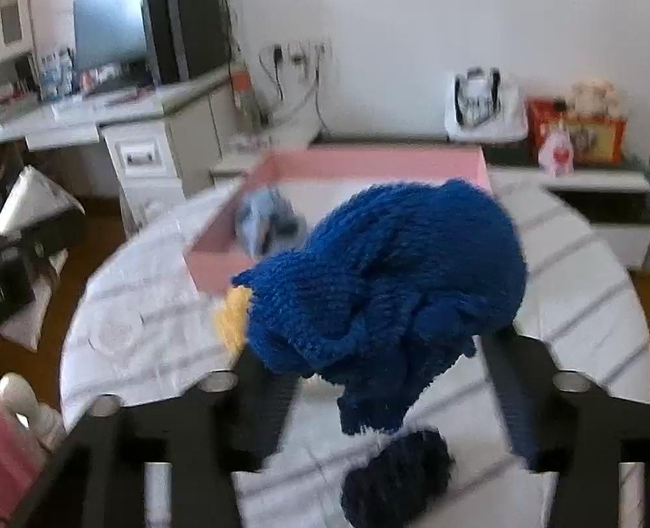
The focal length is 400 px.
The depth of the surface at x=611, y=51 is 110 centimetres.
The surface at x=311, y=192 appears at a camera distance of 55 centimetres.
The picture puts the surface at x=390, y=389 at a depth of 10 centimetres.
